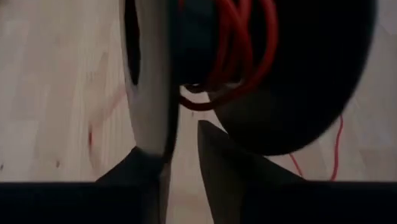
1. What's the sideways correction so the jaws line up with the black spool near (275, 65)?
0.019m right
